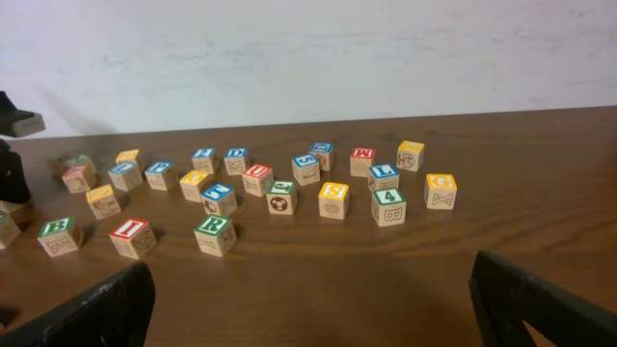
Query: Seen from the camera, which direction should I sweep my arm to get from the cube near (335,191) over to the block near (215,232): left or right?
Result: left
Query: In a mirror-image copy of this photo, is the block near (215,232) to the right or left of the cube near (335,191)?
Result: right
